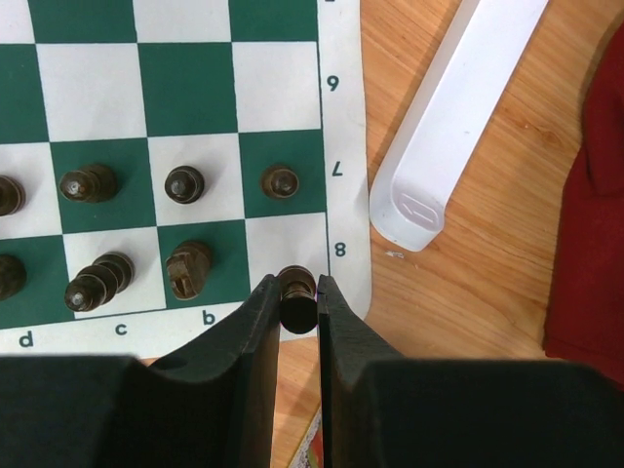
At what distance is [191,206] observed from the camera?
179mm

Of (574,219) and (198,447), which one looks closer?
(198,447)

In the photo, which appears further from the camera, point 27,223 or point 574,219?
point 574,219

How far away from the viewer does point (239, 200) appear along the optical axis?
183 millimetres

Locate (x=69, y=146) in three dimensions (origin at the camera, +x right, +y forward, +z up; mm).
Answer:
(-97, 167, 35)

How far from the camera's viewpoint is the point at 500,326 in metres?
0.22

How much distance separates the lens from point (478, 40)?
0.573 feet

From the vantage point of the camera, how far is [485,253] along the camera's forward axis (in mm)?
212

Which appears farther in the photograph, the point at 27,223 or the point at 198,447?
the point at 27,223

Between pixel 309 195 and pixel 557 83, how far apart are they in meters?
0.14

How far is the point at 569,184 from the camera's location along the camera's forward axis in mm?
214

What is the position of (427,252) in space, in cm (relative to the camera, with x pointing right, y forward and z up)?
(5.7, 20.6, -0.9)

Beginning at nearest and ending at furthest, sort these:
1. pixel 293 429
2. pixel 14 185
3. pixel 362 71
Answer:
1. pixel 14 185
2. pixel 362 71
3. pixel 293 429

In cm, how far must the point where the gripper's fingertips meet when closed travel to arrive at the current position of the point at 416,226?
5.5

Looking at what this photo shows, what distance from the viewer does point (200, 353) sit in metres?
0.08

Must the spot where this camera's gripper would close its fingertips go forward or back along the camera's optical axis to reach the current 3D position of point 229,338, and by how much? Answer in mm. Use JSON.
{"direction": "back", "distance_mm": 61}

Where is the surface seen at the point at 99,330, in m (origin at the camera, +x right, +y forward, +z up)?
(-0.091, 0.180, -0.041)

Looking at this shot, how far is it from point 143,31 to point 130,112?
3.2 centimetres

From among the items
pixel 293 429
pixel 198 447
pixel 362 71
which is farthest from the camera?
pixel 293 429

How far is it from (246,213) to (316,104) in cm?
5.6

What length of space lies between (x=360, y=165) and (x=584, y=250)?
121 mm

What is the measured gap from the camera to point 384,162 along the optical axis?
7.41 inches

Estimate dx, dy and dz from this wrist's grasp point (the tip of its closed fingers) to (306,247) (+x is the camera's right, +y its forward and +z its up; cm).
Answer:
(0.2, 4.3, 1.3)

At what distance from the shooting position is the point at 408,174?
178 millimetres

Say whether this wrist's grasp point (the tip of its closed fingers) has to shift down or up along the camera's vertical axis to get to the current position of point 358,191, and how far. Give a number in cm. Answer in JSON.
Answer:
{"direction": "up", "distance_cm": 3.8}

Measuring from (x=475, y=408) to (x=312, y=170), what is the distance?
162mm

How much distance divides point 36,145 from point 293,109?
0.10 metres
